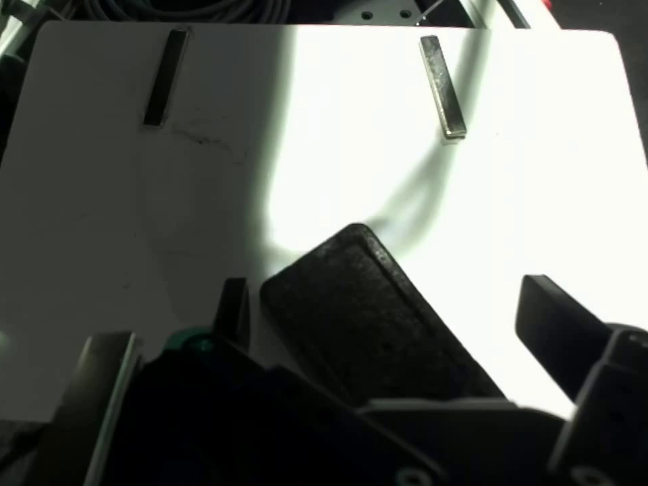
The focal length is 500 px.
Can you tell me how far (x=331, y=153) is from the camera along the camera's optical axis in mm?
231

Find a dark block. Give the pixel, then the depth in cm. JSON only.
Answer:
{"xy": [372, 318], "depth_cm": 19.5}

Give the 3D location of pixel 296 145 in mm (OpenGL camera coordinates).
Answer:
(-13, 46, -232)

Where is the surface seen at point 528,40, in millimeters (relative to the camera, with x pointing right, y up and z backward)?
(104, 103, -258)

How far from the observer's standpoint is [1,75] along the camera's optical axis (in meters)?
0.254

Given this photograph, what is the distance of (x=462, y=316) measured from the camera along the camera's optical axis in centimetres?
20.4

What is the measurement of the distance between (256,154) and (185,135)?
0.035 m

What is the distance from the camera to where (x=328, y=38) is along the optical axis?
0.841 ft

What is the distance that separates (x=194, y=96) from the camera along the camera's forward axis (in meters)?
0.241

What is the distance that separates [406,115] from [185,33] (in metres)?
0.120

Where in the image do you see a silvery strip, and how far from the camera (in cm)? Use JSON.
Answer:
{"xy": [443, 87], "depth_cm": 24.5}

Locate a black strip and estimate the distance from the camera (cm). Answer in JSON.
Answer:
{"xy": [165, 77], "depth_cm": 24.2}

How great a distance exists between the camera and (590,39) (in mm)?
259

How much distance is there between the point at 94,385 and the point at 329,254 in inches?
4.83

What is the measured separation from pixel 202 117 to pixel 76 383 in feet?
0.546

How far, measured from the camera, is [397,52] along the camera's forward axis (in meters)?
0.254

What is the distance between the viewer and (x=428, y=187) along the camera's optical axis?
8.88 inches
